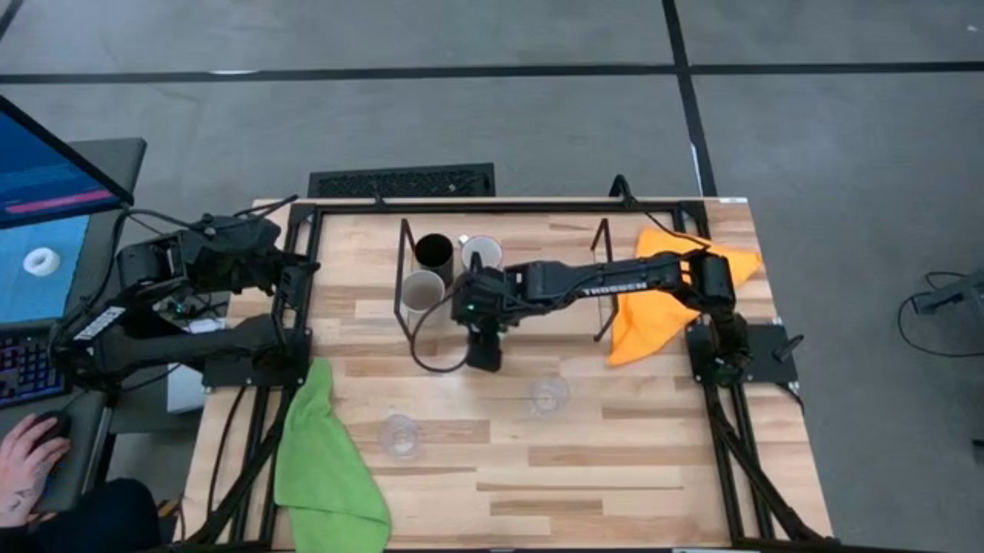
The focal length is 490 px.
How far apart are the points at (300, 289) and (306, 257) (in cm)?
13.3
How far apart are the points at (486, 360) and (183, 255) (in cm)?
47.5
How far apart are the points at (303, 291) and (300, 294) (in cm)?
0.6
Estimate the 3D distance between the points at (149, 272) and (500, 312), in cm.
49.1
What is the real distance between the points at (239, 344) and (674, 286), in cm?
74.6
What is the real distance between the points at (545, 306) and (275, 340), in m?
0.522
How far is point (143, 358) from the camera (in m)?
0.792
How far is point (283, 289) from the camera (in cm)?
73.1
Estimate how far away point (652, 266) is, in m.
0.685
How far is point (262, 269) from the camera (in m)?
0.738
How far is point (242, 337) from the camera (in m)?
0.892
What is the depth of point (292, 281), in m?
0.715
